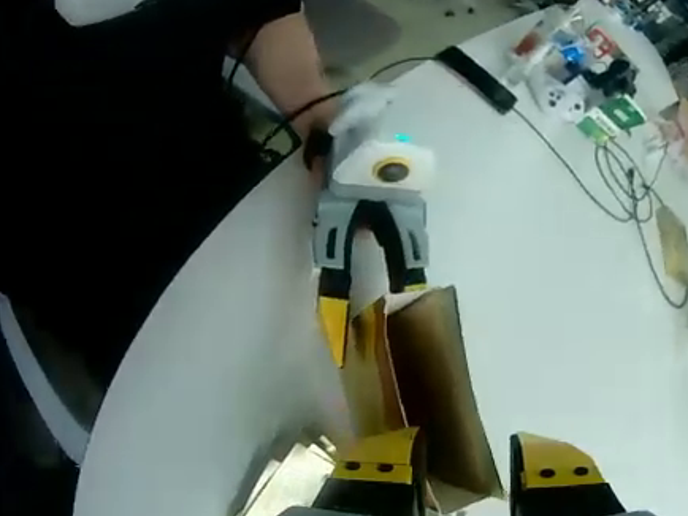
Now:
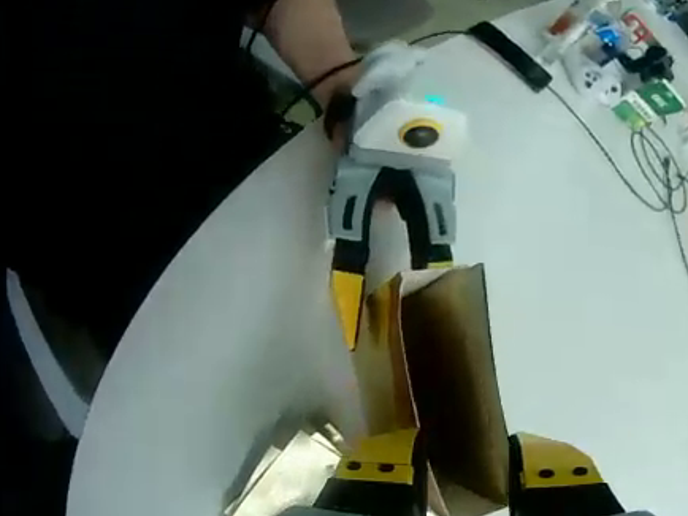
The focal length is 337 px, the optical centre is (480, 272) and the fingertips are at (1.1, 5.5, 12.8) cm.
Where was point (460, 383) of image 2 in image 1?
[440, 396]
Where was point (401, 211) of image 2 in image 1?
[379, 238]
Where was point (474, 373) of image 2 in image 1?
[452, 386]
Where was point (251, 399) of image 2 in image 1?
[248, 417]
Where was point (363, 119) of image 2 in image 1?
[341, 157]
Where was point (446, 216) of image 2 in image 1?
[419, 242]
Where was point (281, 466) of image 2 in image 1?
[281, 478]
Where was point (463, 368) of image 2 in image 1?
[442, 381]
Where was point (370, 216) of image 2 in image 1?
[350, 245]
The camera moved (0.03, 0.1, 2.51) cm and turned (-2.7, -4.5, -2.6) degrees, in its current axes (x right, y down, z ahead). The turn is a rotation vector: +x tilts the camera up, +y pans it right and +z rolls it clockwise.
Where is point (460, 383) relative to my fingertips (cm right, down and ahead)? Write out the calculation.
In image 1: (440, 396)
Lens distortion: small
With the camera's turn undone = (440, 396) rotated by (2.7, 4.5, 2.6) degrees = (462, 376)
Shift in y = 376 - 383 = -7 px, too small to triangulate
Depth by eye ≈ 14.5 cm
Right of the camera ≈ -0.9 cm
Down from the camera ≈ 5.0 cm
From the fingertips = (right, down, depth) - fingertips = (-0.9, 5.0, 14.5) - (1.1, 5.5, 12.8) = (-2.0, -0.5, 1.7) cm
Would closing now pinch that exact spot? no
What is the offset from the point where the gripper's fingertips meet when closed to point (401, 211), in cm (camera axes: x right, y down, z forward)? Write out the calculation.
In image 1: (379, 238)
Lens distortion: small
With the camera's turn undone = (379, 238) rotated by (2.7, 4.5, 2.6) degrees = (409, 219)
Shift in x = 409 - 401 = 8 px, too small to triangulate
Depth by eye ≈ 25.3 cm
Right of the camera ≈ -6.1 cm
Down from the camera ≈ -4.8 cm
From the fingertips = (right, down, depth) - fingertips = (-6.1, -4.8, 25.3) - (1.1, 5.5, 12.8) = (-7.2, -10.3, 12.5) cm
Would closing now pinch that exact spot? no
